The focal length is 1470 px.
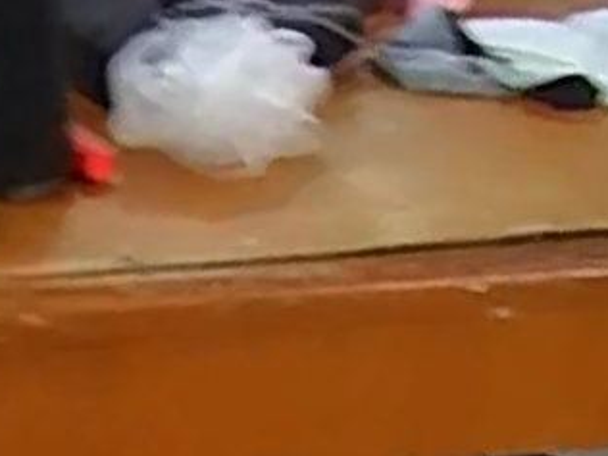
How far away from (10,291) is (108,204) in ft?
0.238

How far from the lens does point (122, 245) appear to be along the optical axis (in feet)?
2.051

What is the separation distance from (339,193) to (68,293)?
244 millimetres

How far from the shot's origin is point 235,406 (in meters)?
0.638

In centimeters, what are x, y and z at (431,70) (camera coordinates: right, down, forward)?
(7.1, -8.8, 81.3)

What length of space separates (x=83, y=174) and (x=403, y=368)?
165 mm

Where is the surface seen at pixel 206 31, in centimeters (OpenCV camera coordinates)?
(-4.6, -9.4, 71.1)

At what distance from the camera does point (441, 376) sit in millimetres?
649

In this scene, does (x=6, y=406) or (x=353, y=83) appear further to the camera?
(x=353, y=83)

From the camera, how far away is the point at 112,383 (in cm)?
59.1

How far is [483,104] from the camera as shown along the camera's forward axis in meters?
0.794

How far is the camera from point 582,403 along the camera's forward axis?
2.130ft

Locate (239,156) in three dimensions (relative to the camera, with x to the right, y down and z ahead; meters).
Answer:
(-0.028, -0.032, 0.664)

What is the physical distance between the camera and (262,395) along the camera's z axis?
0.643 meters

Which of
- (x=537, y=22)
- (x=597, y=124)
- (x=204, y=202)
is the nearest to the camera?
(x=204, y=202)

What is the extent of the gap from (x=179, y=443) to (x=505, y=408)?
0.144m

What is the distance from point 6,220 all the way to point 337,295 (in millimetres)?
141

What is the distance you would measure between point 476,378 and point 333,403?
0.064 meters

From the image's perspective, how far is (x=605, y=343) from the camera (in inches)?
24.89

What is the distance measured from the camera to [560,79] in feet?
2.642

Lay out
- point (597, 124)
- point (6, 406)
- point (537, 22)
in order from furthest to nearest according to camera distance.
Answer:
1. point (537, 22)
2. point (597, 124)
3. point (6, 406)

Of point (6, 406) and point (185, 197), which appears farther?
point (185, 197)

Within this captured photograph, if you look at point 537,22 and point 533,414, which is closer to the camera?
point 533,414
